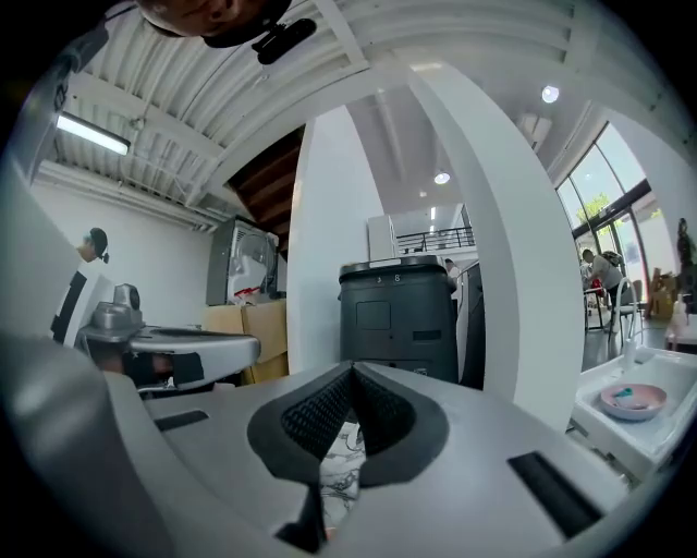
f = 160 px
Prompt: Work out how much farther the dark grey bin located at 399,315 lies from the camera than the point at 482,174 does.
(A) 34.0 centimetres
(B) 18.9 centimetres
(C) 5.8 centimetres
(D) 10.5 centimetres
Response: (A) 34.0 centimetres

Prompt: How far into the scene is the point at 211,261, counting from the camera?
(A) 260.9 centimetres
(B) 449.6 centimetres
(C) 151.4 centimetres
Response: (C) 151.4 centimetres

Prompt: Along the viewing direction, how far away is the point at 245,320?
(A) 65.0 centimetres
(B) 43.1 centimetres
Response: (A) 65.0 centimetres

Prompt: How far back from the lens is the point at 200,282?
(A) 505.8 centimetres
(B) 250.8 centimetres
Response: (B) 250.8 centimetres

